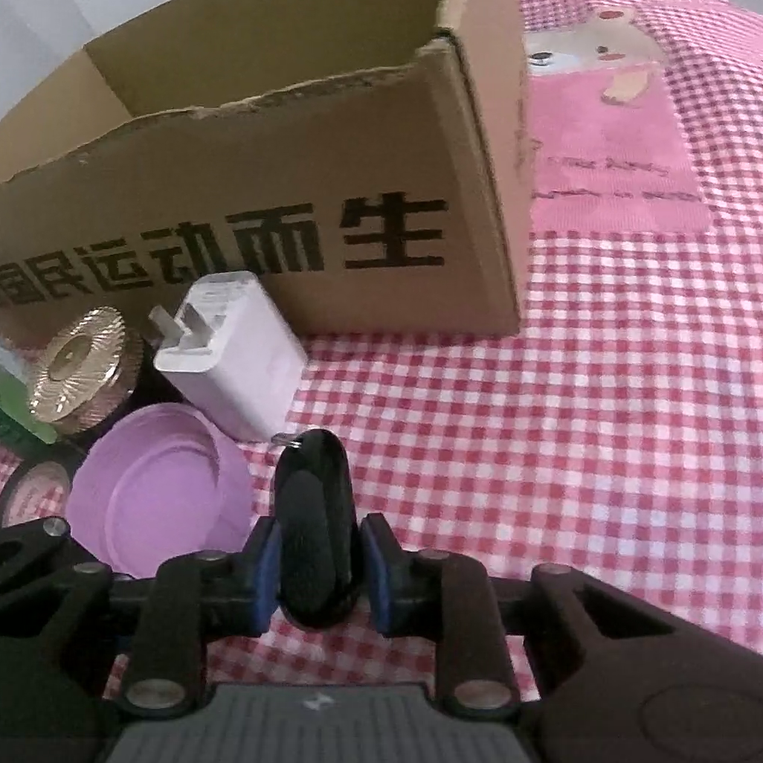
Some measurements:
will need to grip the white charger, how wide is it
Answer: 4.5 cm.
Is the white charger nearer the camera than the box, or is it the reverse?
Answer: The box.
